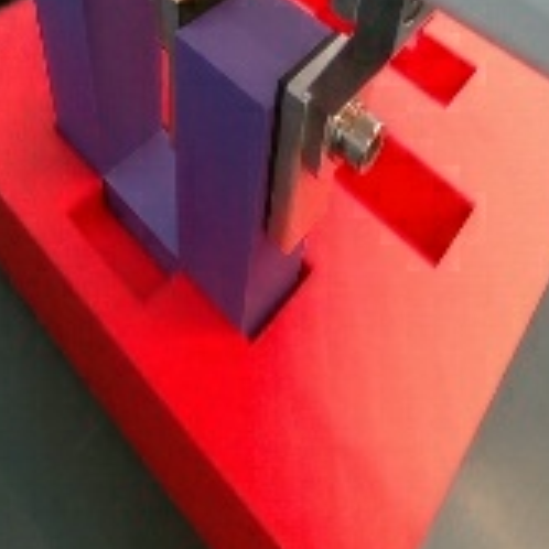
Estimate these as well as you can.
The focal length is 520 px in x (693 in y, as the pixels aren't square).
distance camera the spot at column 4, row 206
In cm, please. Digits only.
17.5
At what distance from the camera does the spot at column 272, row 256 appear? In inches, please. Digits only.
6.1
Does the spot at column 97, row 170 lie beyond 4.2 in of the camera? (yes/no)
Yes.
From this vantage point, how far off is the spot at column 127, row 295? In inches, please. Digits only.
6.4
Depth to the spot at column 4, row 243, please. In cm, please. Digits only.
19.6
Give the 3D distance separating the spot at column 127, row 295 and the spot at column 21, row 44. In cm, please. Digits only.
11.3
